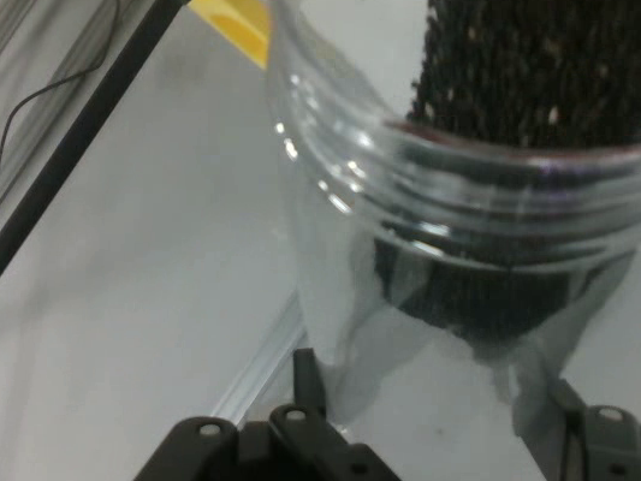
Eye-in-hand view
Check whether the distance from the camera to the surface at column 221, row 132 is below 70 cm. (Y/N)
N
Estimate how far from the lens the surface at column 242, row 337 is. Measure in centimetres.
about 108.8 cm
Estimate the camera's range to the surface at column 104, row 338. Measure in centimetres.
about 129.3 cm
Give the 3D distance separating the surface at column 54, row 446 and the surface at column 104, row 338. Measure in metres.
about 0.198 m
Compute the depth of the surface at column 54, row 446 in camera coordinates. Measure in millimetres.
about 1225 mm
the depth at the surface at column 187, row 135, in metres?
about 1.464 m
